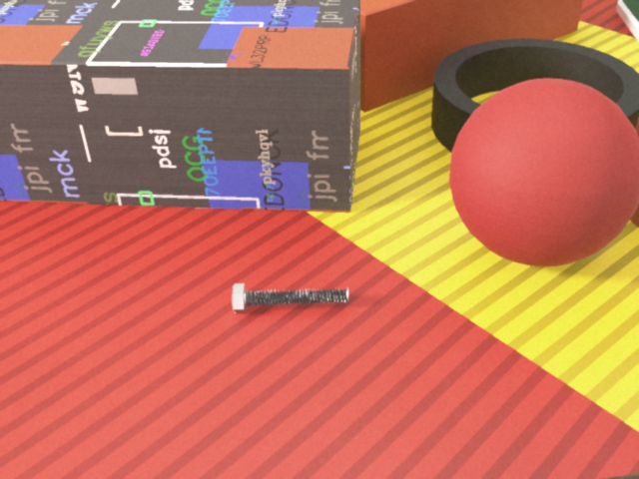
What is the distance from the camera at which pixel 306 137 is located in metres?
0.29

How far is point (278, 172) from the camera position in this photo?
0.30 m

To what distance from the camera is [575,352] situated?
0.25 meters

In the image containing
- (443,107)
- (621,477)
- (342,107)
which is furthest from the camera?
(443,107)

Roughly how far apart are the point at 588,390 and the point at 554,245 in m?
0.05

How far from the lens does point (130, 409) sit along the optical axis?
23.5 cm

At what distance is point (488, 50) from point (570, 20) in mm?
97

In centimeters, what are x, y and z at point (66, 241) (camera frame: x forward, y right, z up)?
(30.5, -10.2, -0.1)

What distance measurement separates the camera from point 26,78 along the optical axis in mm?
290

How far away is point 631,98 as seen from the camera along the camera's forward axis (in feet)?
1.10

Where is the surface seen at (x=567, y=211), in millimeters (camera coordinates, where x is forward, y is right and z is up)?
(242, 79, 9)

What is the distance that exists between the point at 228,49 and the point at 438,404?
15.3 cm

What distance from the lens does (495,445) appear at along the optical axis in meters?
0.22

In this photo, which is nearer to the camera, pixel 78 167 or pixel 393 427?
pixel 393 427

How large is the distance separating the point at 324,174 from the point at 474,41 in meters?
0.15

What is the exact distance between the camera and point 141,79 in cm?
28.5

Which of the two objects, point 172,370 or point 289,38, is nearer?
point 172,370
